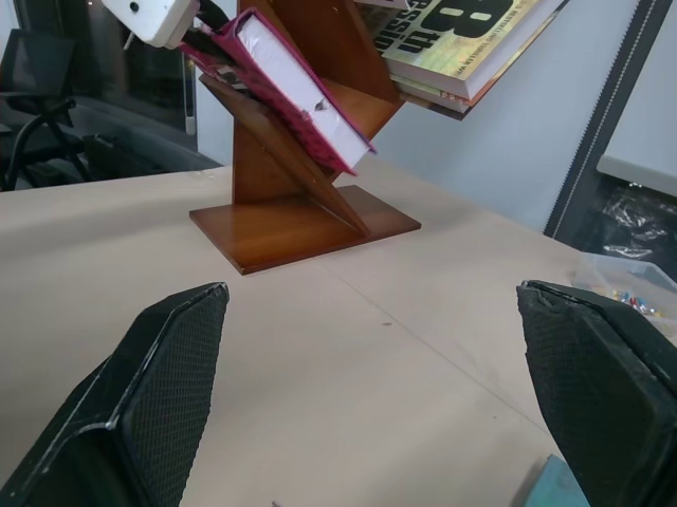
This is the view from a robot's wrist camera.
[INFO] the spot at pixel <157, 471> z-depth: 6.4 centimeters
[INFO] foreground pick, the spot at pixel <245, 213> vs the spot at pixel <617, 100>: The spot at pixel <245, 213>
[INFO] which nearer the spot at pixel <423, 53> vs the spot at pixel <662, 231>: The spot at pixel <423, 53>
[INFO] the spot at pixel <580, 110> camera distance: 73.8 centimeters
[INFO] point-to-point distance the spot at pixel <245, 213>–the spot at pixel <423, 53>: 31.3 centimeters
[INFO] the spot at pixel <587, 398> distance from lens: 7.2 centimeters
